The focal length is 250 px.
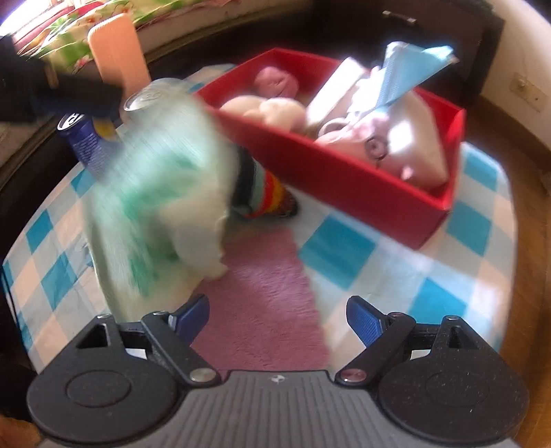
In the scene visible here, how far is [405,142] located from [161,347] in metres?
0.186

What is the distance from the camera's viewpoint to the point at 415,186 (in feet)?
0.625

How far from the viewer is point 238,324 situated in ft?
0.624

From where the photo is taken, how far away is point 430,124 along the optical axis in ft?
0.618

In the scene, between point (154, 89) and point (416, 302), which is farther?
point (154, 89)

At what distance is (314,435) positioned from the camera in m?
0.038

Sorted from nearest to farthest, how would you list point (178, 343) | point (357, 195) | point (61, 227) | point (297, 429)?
point (297, 429) < point (178, 343) < point (357, 195) < point (61, 227)

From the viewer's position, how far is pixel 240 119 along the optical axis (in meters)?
0.211

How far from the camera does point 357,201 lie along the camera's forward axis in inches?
8.24

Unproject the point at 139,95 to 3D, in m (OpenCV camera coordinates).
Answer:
(-0.148, -0.155, 0.216)

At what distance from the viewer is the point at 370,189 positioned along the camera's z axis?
0.189 meters

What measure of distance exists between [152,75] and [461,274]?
566mm

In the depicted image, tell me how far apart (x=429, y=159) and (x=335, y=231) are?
10.4 centimetres

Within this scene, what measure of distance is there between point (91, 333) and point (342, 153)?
7.85 inches

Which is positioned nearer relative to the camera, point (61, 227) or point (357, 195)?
point (357, 195)

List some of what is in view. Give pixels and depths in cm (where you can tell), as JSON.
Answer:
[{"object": "red box", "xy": [344, 183], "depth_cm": 20.1}, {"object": "mint green fluffy cloth", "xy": [162, 193]}, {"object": "blue-and-white tablecloth", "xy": [344, 248], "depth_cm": 21.9}, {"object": "pink fluffy cloth", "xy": [262, 310], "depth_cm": 19.5}]

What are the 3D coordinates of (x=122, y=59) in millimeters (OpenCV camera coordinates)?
(-176, -205, 199)

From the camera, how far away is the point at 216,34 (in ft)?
1.352
